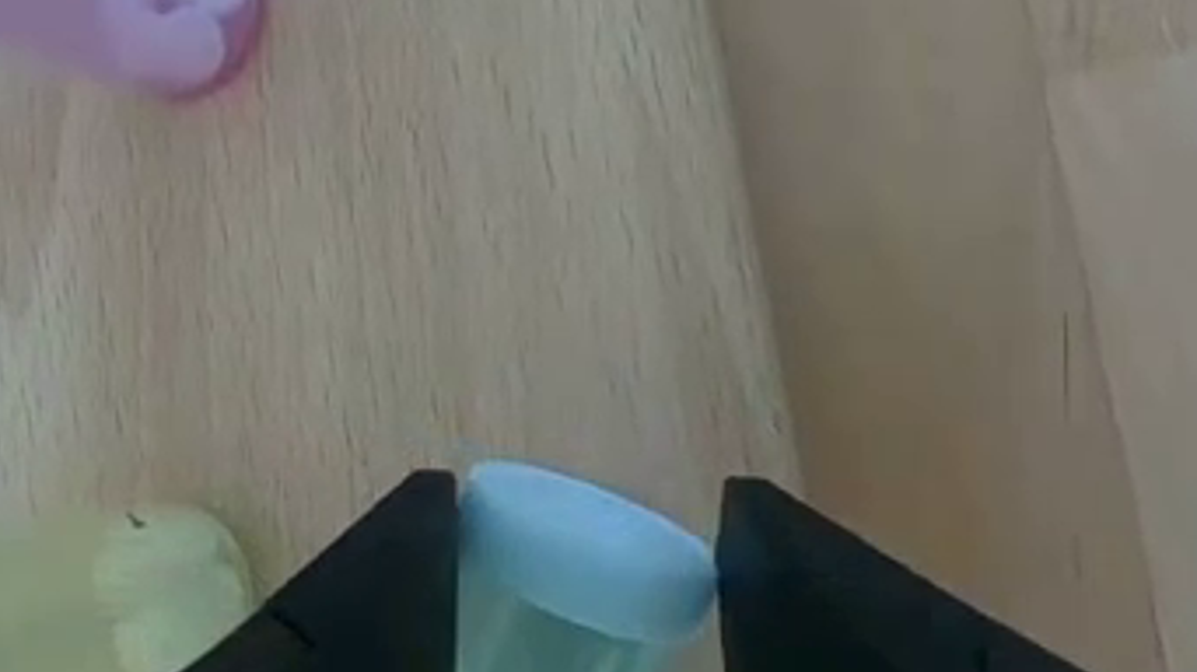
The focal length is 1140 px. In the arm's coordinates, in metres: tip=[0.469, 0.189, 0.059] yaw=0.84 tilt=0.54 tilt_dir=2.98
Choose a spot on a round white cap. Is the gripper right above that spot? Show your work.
Round white cap: at (593, 554)
Where the gripper would land: (607, 531)
Error right in the image ~ -0.002 m
Error up in the image ~ -0.003 m
Image right, in the arm's axes = (cos(yaw), sin(yaw)) = (cos(0.84), sin(0.84)) = (0.667, 0.745)
Image up, in the arm's axes = (-sin(yaw), cos(yaw)) = (-0.745, 0.667)
Move = error right * image right + error up * image up = -0.002 * (0.667, 0.745) + (-0.003) * (-0.745, 0.667) = (0.001, -0.003) m
New position = tip + move = (0.469, 0.189) + (0.001, -0.003) = (0.470, 0.186) m
Length of the move = sqrt(0.001**2 + (-0.003)**2) = 0.003 m
Lined up (within 0.02 m)? 0.003 < 0.02, so yes
